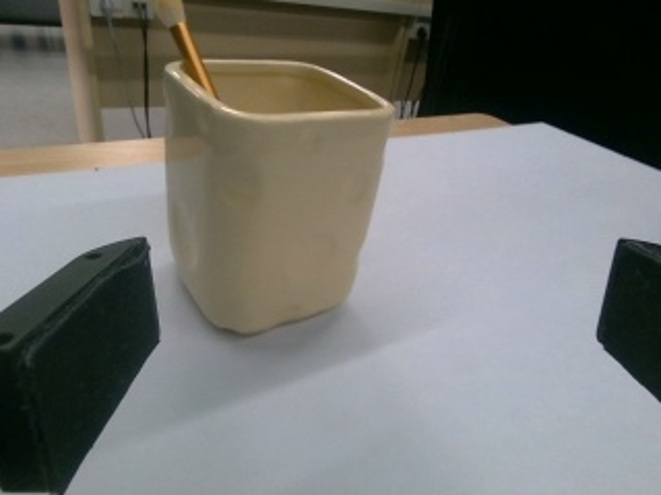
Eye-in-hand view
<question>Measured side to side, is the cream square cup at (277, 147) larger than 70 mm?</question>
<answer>Yes.</answer>
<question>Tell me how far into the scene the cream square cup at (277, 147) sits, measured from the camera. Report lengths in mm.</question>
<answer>Its depth is about 162 mm.</answer>
